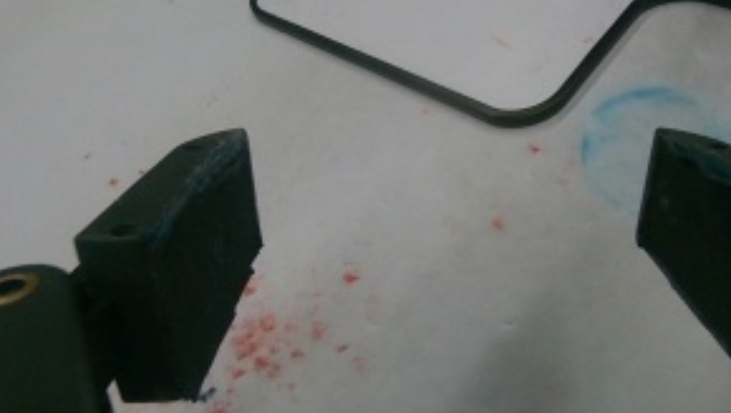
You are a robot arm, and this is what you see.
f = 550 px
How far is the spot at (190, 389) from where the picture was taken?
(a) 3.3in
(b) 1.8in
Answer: (a)
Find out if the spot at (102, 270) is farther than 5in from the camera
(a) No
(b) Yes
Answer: (a)
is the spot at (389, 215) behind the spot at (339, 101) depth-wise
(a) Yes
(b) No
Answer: (b)
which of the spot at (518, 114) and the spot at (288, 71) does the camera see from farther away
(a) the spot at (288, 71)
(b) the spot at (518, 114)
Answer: (a)
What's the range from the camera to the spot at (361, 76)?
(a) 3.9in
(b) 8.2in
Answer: (b)
